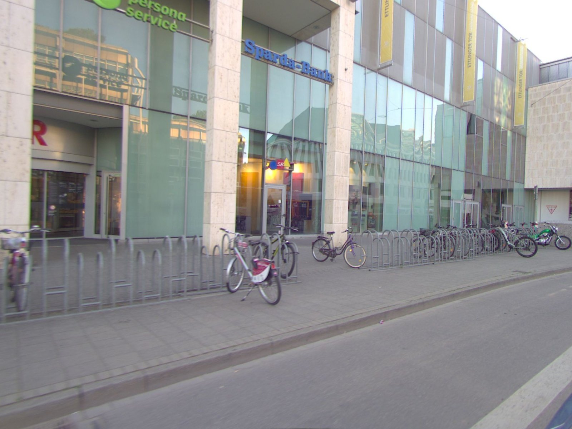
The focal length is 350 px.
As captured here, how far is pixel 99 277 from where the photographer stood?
7.25 meters

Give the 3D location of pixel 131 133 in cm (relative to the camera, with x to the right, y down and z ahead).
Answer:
(-524, -267, 1238)

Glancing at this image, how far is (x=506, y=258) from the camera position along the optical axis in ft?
37.4

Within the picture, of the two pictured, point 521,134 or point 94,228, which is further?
point 521,134

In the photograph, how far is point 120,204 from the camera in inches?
478

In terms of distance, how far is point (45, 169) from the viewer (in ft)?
42.8

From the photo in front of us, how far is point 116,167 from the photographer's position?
1395cm

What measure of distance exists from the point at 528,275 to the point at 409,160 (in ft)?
48.4

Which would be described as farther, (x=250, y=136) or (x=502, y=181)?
(x=502, y=181)

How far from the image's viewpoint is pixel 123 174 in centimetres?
1227

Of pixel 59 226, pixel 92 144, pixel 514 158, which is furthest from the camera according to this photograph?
pixel 514 158

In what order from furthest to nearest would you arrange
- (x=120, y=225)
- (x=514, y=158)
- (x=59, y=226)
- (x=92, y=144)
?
(x=514, y=158)
(x=59, y=226)
(x=92, y=144)
(x=120, y=225)

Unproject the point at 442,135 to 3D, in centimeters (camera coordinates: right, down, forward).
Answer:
(1096, -533, 2428)

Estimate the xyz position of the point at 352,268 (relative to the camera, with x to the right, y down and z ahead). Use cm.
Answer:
(173, 135, 915)

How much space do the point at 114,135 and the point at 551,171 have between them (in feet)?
121

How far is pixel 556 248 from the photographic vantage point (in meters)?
15.5

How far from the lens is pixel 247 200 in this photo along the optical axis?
18805mm

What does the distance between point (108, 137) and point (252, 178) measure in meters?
7.00

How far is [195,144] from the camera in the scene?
1377 centimetres

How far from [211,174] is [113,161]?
5498 millimetres

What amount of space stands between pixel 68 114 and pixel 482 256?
48.7ft

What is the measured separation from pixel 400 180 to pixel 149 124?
14866 millimetres

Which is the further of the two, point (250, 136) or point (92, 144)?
point (250, 136)
